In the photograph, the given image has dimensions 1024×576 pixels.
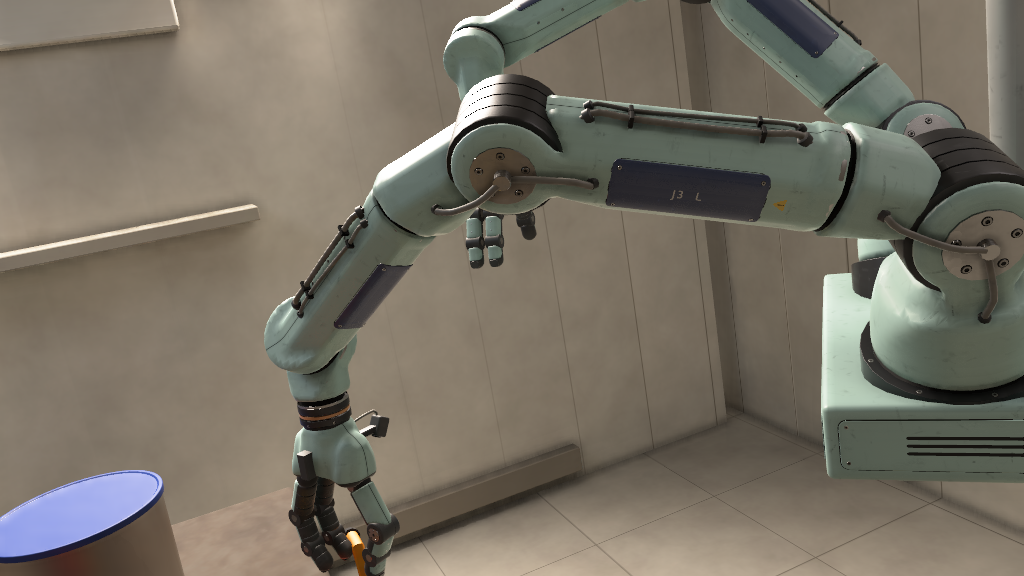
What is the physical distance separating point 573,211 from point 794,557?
4.214ft

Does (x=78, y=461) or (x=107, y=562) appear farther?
(x=78, y=461)

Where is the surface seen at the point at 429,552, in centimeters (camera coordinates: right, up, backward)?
(-26.8, -85.9, -257.9)

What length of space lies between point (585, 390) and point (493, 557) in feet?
2.265

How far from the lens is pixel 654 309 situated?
9.652 feet

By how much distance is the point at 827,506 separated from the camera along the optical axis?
245.4cm

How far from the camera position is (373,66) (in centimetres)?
240.6

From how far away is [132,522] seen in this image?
1026mm

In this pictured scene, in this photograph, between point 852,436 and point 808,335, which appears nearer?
point 852,436

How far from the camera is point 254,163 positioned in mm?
2309

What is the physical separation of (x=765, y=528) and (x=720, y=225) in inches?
46.13

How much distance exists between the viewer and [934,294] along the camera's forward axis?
2.325ft

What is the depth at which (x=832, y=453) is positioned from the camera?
2.559 ft

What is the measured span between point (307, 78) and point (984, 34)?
5.897ft

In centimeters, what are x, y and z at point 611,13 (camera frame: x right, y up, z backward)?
(33.8, 93.3, -269.9)

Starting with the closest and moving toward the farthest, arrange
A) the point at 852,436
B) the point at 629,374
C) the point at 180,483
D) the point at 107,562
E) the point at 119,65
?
the point at 852,436 → the point at 107,562 → the point at 119,65 → the point at 180,483 → the point at 629,374

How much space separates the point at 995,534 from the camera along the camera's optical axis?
2.183 meters

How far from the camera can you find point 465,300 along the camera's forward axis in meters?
2.635

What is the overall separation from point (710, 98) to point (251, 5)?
162.3cm

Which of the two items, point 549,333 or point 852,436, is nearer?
point 852,436

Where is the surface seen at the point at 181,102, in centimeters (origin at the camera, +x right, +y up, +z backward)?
(-92.0, 51.6, -220.9)

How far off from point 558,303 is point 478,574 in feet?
3.058

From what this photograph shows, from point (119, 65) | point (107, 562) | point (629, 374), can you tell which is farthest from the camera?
point (629, 374)
